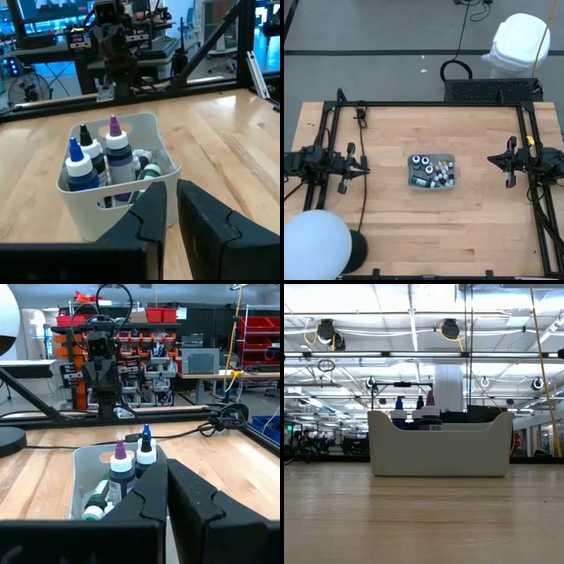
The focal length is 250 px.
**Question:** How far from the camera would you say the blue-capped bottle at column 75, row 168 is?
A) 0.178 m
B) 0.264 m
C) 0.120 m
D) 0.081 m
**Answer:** B

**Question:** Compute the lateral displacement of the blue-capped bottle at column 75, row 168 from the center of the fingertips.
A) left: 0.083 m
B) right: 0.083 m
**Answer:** A

